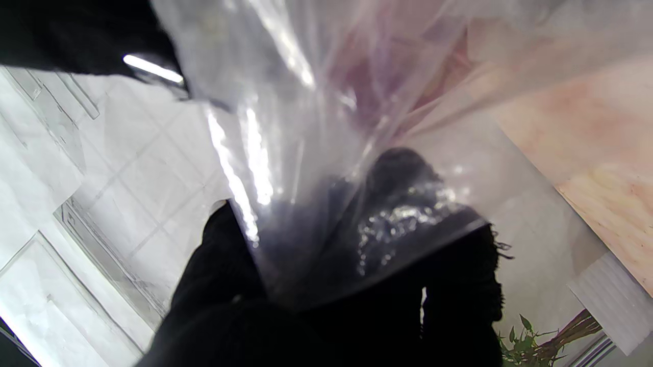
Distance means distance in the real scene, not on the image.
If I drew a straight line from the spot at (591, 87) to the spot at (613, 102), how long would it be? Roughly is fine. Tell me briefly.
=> Roughly 2 cm.
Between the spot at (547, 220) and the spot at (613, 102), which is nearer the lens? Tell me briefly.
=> It's the spot at (613, 102).
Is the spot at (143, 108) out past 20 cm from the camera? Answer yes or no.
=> Yes.
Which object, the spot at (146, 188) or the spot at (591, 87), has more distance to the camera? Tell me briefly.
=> That would be the spot at (146, 188).
